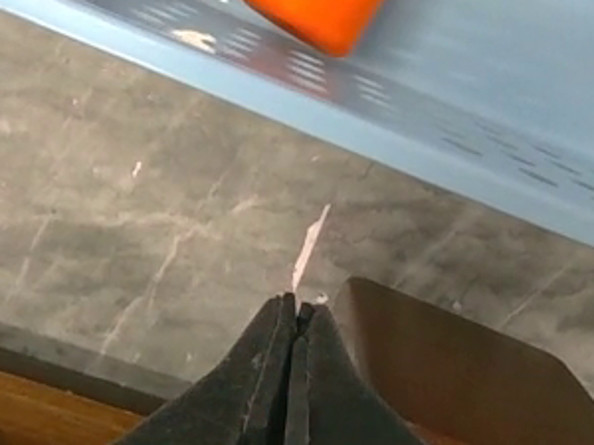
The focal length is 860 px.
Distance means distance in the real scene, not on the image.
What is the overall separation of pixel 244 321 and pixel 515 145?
88mm

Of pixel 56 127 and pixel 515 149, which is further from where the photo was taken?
pixel 56 127

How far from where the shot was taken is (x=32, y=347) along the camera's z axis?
233 mm

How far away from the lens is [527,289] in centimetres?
23.0

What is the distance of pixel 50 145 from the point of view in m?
0.220

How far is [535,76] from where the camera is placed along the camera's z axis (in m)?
0.214

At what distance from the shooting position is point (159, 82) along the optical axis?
21.7 cm

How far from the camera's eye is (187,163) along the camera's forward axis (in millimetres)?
222

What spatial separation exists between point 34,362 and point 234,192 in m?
0.066

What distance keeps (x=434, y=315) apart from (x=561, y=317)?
0.041 m

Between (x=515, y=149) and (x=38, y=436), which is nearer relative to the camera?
(x=515, y=149)

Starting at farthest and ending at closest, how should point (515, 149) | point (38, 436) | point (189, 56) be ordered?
point (38, 436) → point (515, 149) → point (189, 56)

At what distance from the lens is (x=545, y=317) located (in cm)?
23.2

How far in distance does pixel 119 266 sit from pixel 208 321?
1.09 inches

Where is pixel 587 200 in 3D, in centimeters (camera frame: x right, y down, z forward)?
(5.1, -0.4, 15.0)

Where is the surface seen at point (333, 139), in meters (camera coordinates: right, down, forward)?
(0.006, -0.013, 0.137)

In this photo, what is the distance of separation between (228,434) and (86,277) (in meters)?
0.150

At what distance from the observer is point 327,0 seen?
0.180 metres

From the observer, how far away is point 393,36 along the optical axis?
0.211 metres

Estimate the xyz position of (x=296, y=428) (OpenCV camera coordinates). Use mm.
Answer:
(0, 21, 89)

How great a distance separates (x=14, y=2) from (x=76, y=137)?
0.090 metres

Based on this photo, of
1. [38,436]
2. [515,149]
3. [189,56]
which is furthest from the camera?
[38,436]

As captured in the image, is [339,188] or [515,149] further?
[339,188]
